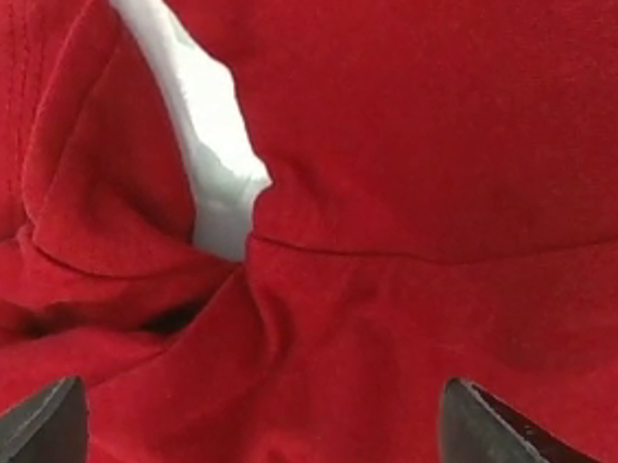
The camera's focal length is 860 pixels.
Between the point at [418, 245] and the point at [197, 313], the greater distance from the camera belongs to the point at [197, 313].
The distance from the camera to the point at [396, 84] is 17 cm.
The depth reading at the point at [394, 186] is 18 cm.
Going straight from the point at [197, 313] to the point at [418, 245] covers 6 cm.
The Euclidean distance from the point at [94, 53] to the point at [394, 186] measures 7 cm.
